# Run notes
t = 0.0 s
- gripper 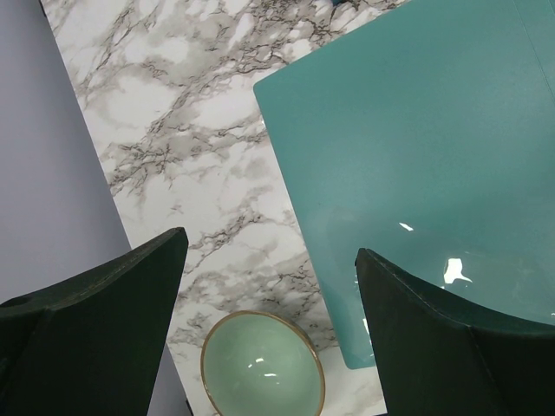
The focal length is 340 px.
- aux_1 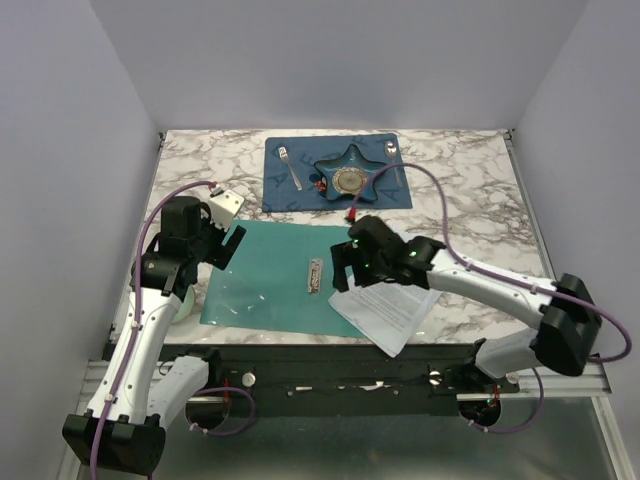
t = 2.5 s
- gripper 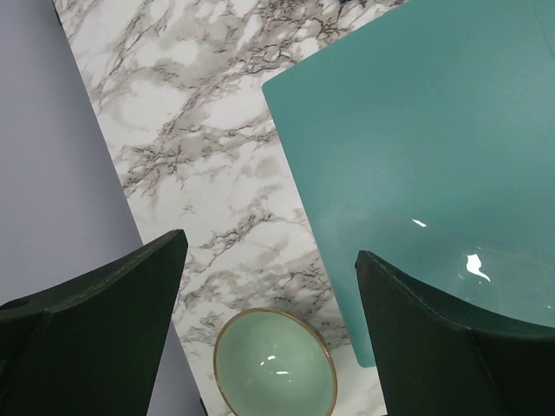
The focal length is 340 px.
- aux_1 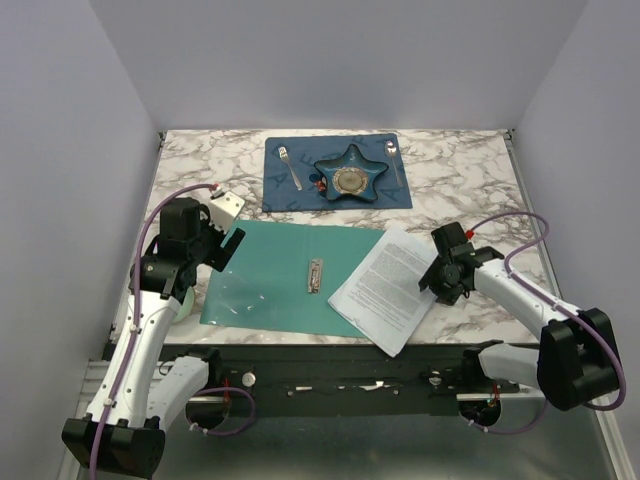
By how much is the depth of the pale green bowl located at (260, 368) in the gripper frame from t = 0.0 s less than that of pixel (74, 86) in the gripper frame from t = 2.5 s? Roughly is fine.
0.15m
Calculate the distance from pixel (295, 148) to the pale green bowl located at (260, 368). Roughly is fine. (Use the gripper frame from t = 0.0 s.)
0.23m
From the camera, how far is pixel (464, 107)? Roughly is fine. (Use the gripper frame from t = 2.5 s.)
0.29m
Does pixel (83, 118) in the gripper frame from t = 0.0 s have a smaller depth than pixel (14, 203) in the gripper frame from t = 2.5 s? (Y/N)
N
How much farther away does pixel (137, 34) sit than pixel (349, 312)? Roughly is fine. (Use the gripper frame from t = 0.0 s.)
0.08m
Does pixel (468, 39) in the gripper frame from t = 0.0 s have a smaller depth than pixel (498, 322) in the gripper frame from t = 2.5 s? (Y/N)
N
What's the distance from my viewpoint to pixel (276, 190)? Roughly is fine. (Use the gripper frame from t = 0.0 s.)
0.35m
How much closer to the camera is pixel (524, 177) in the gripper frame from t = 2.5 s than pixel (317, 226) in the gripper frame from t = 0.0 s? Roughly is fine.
0.07m
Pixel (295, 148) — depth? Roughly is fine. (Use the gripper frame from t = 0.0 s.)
0.34m
